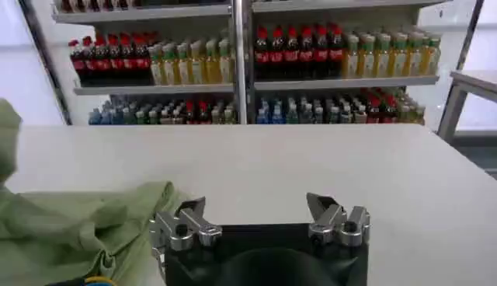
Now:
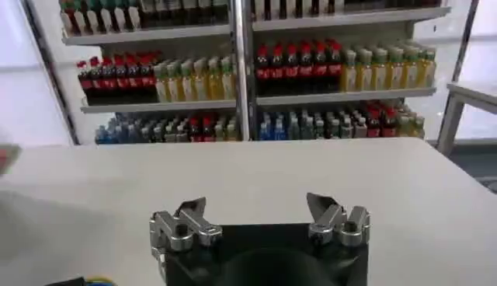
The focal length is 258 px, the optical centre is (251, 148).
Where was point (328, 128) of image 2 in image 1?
[327, 115]
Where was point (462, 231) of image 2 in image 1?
[465, 223]
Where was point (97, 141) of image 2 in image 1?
[90, 123]
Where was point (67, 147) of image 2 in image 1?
[56, 128]
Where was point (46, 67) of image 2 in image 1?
[36, 46]
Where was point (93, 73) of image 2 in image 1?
[86, 53]
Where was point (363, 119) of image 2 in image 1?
[363, 107]
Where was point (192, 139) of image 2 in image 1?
[188, 123]
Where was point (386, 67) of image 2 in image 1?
[388, 53]
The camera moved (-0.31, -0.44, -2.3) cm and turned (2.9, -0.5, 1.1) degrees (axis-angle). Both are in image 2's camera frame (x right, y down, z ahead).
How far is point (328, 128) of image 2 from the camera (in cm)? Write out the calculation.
Match in image 1: (327, 115)
Lens distortion: small
With the camera's turn undone = (327, 115) rotated by (-2.9, 0.5, -1.1) degrees = (329, 127)
Shift in x = 329 - 328 = 1 px, too small to triangulate
Depth by eye: about 140.3 cm
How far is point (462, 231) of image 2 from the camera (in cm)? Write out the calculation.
Match in image 1: (465, 223)
Lens distortion: small
With the camera's turn undone = (465, 223) rotated by (-2.9, 0.5, -1.1) degrees = (474, 234)
Shift in x = 474 - 462 = 12 px
Pixels from centre = 474 - 251 = 223 px
Depth = (focal length * move right - pixels from centre * move ahead) / shift = (258 * (-0.31) - 223 * (-2.3)) / 12 = (-79.98 - (-512.9)) / 12 = 432.92 / 12 = 36.1 cm
